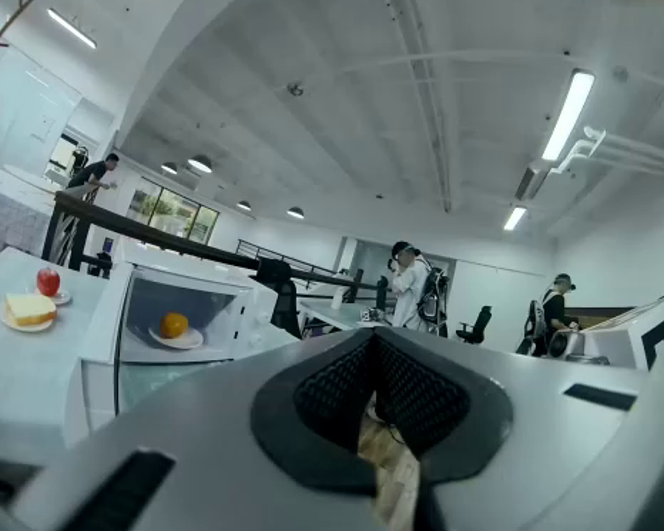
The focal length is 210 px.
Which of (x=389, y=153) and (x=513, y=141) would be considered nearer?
(x=513, y=141)

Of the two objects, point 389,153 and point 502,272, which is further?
point 502,272

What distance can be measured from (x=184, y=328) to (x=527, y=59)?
10.450 ft

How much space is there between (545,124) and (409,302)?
2.926 m

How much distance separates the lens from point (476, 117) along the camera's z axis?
202.0cm

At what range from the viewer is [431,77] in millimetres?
1672

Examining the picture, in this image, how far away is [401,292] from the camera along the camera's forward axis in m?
1.695

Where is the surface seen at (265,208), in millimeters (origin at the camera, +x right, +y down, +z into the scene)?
(-2048, -1677, 6345)

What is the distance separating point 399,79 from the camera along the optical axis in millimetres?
1935

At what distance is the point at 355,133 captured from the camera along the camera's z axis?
130.24 inches

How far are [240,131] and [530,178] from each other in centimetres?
527.7

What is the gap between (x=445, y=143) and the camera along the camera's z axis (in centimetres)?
266.1

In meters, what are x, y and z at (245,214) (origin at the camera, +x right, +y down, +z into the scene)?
(-2.612, -1.460, 6.218)

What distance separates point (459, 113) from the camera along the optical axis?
207.8 cm

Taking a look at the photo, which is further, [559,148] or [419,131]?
[419,131]

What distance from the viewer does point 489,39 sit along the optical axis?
0.958 m

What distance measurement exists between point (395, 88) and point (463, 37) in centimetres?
113.3
